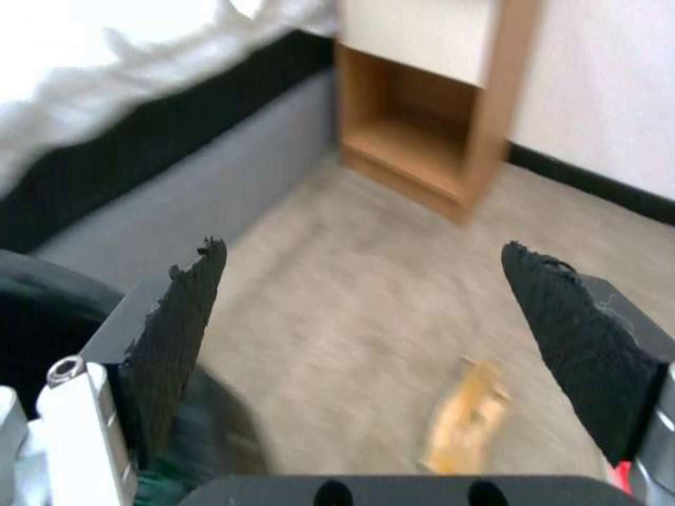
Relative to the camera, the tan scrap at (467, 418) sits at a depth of 55.1 cm.
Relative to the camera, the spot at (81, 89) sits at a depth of 52.4 cm.
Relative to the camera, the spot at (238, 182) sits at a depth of 86.7 cm.
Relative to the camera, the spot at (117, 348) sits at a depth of 7.4 cm.
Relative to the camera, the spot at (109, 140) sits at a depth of 63.0 cm.
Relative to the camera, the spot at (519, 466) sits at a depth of 52.8 cm.
